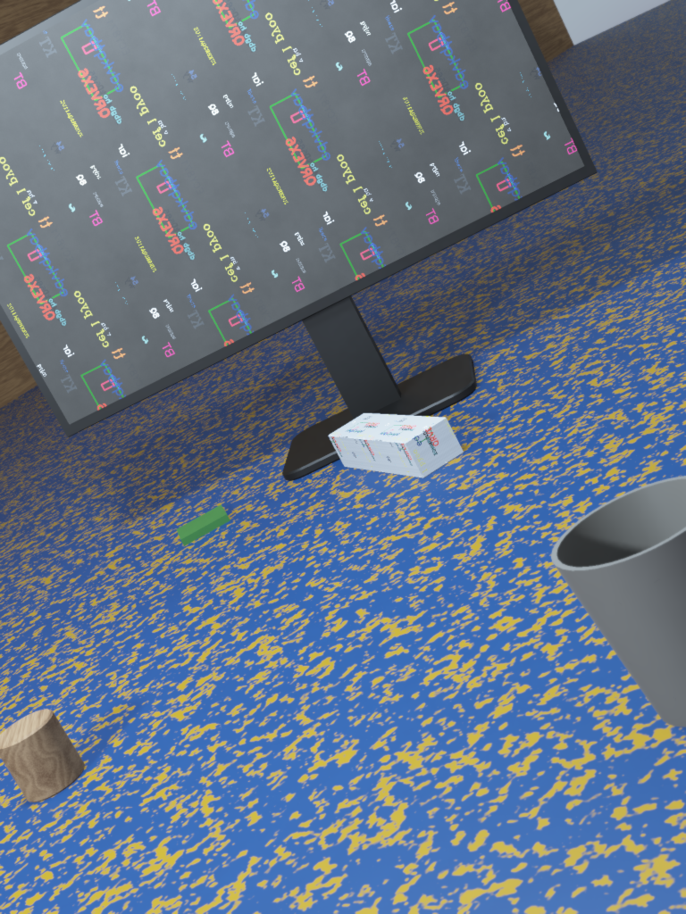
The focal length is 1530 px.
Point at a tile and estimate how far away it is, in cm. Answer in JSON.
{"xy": [203, 525], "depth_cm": 153.6}
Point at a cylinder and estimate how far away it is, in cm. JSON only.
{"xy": [40, 756], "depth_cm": 104.6}
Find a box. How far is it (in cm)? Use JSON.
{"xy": [397, 444], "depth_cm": 134.1}
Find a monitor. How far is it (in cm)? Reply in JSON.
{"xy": [256, 185], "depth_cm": 155.1}
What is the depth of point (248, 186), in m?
1.552
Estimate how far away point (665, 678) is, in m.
0.709
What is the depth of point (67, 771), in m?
1.055
